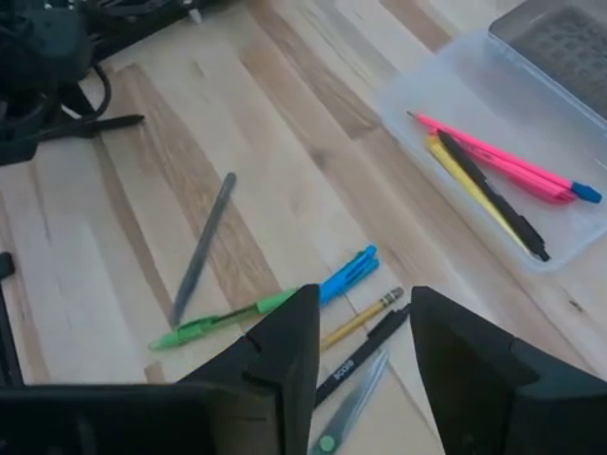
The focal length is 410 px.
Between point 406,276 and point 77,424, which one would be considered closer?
point 77,424

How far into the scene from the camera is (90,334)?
374mm

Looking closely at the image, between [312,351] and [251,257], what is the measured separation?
0.957 ft

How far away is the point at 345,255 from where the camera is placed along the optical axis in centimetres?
36.0

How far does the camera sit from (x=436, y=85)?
41.2 cm

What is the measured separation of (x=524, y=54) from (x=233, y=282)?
14.49 inches

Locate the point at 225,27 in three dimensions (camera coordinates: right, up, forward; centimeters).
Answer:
(-9.5, 24.5, 50.8)

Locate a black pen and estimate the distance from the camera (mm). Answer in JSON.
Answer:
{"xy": [497, 197], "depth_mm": 341}

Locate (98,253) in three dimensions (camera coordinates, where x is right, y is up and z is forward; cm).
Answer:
(-19.8, -2.5, 40.7)

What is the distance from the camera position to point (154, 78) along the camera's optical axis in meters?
0.492

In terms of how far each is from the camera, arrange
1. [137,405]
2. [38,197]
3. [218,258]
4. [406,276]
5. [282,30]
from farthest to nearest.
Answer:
[282,30]
[38,197]
[218,258]
[406,276]
[137,405]

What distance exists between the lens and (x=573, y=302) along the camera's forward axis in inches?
12.18

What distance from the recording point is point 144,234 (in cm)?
40.6

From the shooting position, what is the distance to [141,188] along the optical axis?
1.411 feet

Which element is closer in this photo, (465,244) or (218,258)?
(465,244)

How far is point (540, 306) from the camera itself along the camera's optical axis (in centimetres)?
31.3

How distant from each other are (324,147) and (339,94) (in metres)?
0.068

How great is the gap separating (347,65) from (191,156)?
19.4 centimetres

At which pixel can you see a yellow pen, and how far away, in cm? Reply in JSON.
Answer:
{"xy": [468, 183], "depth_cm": 35.2}
